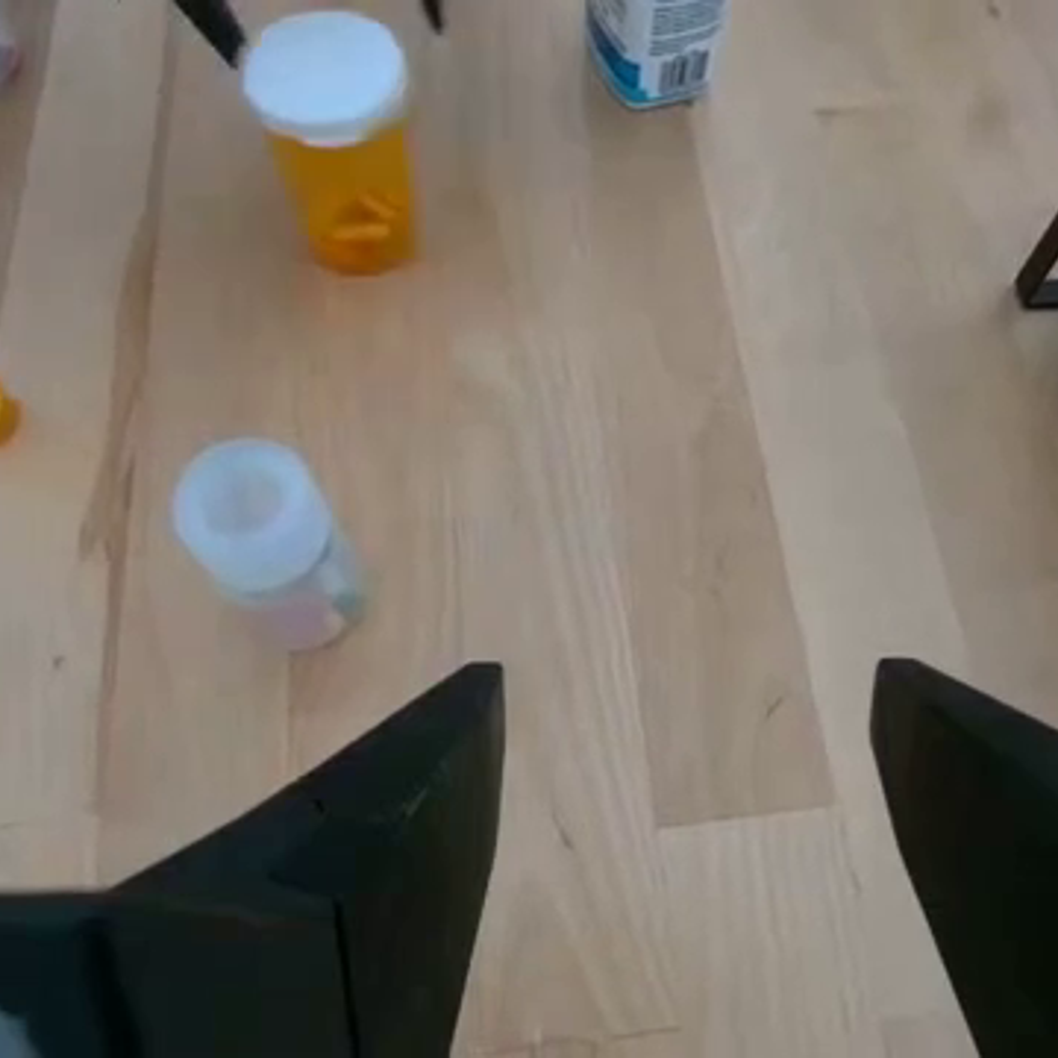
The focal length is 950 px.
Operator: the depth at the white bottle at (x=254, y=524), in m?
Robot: 0.208 m
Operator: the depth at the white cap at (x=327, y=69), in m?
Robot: 0.261 m
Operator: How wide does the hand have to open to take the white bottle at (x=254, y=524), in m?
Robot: 0.029 m
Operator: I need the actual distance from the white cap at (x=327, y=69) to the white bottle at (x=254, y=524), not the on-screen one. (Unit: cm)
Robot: 13.7 cm
